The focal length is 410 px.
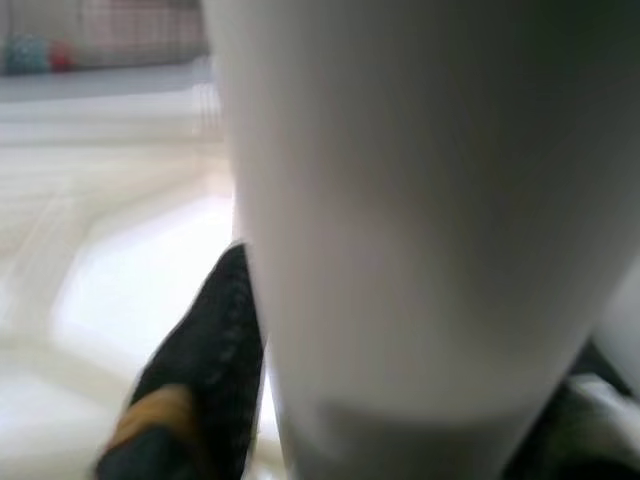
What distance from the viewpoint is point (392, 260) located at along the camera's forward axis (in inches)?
1.95

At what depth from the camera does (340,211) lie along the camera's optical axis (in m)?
0.048

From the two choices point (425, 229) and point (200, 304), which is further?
point (200, 304)

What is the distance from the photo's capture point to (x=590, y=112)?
39 mm

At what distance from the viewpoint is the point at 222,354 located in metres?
0.063

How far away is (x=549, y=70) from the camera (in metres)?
0.038

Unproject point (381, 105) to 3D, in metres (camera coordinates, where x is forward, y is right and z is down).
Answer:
(0.041, 0.006, -0.013)

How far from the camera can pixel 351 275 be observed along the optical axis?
2.05 inches

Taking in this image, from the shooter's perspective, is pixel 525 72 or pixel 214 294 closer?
pixel 525 72

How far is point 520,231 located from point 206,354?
0.048 metres

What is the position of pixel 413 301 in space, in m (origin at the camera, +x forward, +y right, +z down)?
(0.052, 0.012, 0.009)

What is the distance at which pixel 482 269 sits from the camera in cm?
4.9

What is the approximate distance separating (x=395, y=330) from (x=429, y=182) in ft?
0.071

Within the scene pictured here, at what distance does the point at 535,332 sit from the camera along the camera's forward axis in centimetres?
5.5

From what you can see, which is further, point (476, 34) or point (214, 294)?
point (214, 294)

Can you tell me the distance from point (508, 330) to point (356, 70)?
0.128 ft

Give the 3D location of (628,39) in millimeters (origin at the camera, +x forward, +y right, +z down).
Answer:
(36, 28, -17)

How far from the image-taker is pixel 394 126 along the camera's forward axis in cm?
4.1

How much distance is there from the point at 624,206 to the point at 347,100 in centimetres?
3.5
